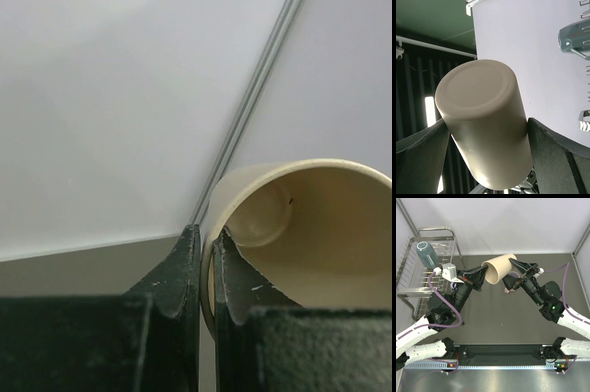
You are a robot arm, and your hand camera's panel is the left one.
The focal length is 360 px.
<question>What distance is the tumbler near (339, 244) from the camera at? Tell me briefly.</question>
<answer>17.5 centimetres or so.</answer>
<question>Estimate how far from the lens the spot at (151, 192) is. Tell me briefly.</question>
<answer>Looks like 94.6 centimetres.</answer>
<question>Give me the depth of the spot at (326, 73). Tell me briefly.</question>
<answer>Looks like 80.6 centimetres.</answer>
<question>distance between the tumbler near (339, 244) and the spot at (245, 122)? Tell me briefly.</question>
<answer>Straight line: 83.2 centimetres.</answer>
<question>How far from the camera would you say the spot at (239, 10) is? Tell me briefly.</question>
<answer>About 79.8 centimetres from the camera.</answer>
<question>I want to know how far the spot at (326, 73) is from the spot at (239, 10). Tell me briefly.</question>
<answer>Estimated: 24.4 centimetres.</answer>
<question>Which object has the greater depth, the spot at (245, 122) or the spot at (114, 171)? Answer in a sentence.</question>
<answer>The spot at (245, 122) is the farther one.</answer>
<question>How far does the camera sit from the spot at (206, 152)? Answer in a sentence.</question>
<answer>I'd say 99.3 centimetres.</answer>
